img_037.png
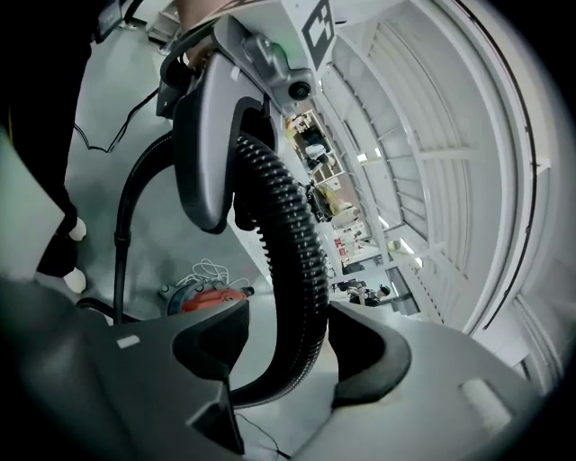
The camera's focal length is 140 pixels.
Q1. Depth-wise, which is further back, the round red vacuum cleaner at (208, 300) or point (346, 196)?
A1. The more distant is point (346, 196).

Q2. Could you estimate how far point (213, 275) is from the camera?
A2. It's roughly 91.6 cm from the lens.

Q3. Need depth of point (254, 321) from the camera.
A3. It's about 107.0 cm away.

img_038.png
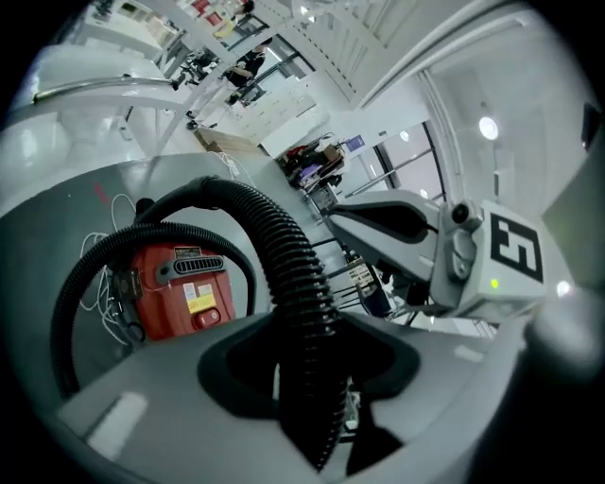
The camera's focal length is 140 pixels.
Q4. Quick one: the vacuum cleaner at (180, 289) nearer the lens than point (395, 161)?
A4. yes

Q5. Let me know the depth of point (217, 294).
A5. That's 27.9 cm.

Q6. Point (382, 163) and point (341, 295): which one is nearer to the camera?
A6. Going with point (341, 295).

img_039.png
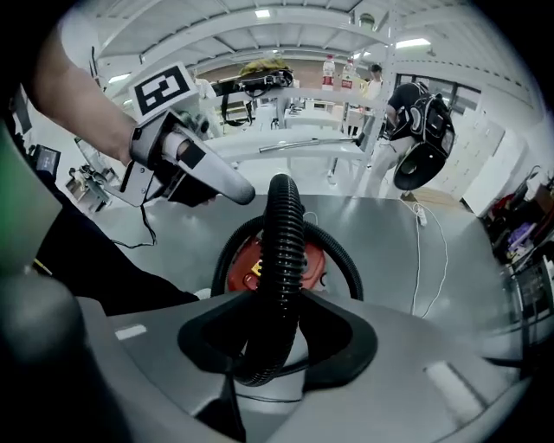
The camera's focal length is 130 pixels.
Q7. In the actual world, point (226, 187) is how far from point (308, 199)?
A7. Close to 98.5 cm.

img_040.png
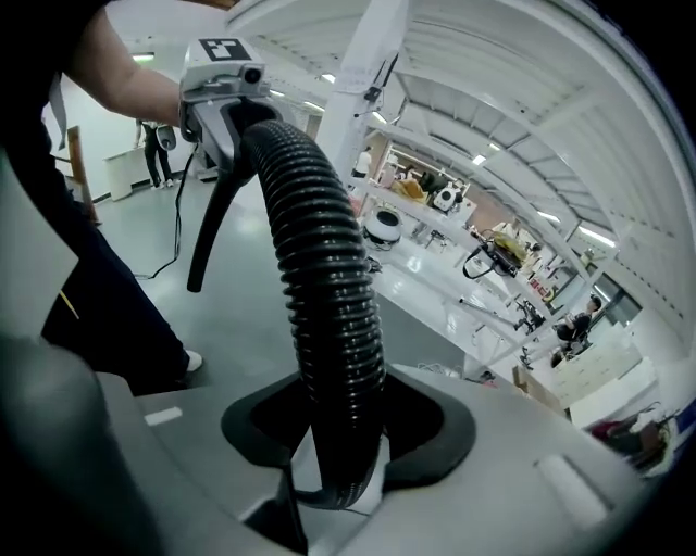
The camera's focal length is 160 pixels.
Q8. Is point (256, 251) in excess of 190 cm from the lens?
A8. no

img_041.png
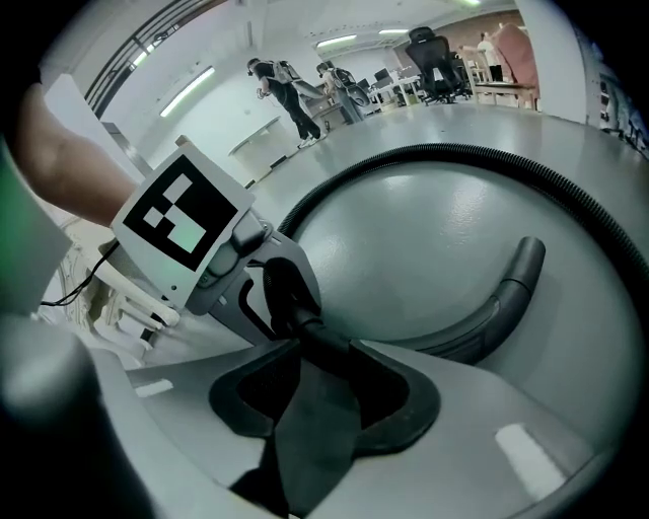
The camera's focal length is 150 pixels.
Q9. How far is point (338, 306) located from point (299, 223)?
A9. Best guess: 27.2 cm.

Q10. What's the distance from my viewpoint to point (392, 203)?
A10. It's 25.5 cm away.

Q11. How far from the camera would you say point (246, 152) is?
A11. Estimated at 225.5 cm.

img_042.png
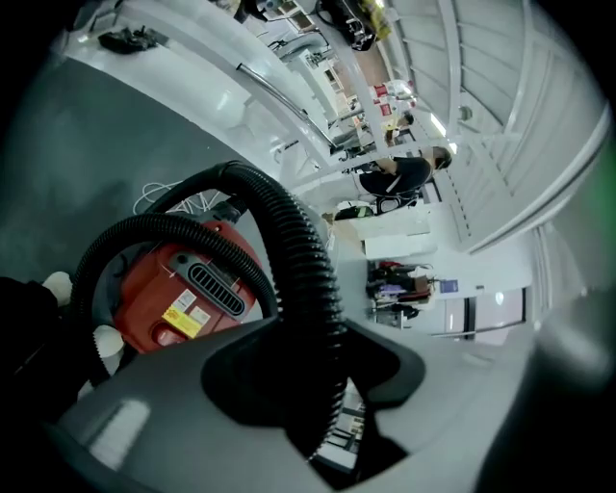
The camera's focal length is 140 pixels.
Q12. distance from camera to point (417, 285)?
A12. The camera is 272.5 cm from point (417, 285).

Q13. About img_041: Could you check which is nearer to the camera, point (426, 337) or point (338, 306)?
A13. Point (426, 337) is closer.

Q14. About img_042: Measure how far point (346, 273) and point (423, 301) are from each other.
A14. Straight line: 226.5 cm.

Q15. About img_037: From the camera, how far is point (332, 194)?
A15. It's about 96.4 cm away.

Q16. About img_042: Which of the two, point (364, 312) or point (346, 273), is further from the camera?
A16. Farther: point (364, 312)

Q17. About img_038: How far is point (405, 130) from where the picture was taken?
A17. Approximately 312.1 cm.

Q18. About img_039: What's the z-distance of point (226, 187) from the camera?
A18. Roughly 12.8 cm.

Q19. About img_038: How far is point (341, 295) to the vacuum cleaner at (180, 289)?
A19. Roughly 261.3 cm in a straight line.

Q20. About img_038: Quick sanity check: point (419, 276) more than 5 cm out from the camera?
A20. yes

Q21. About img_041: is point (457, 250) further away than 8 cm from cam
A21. yes

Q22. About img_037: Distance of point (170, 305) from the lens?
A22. Around 49.6 cm.

